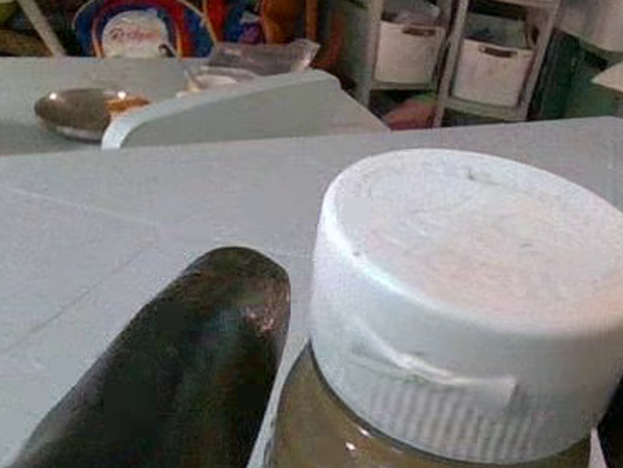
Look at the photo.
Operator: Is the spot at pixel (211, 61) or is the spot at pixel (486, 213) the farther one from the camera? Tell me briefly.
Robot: I'd go with the spot at pixel (211, 61).
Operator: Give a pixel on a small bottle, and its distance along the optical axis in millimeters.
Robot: (480, 300), 61 millimeters
